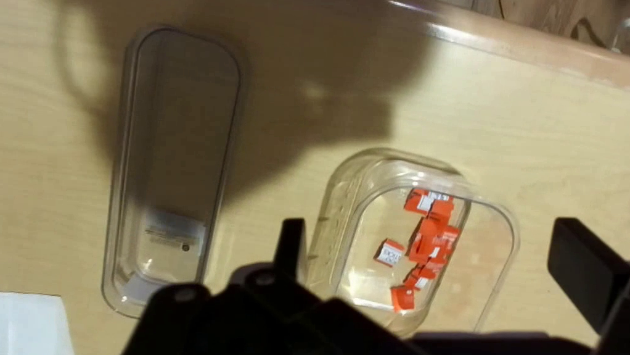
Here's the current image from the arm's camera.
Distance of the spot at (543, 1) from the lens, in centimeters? 111.6 cm
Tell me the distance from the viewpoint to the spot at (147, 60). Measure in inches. 14.8 in
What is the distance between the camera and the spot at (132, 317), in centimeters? 46.4 cm
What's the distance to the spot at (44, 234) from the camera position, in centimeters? 43.9 cm
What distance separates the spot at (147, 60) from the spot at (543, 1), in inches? 42.6 in
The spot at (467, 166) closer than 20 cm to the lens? no
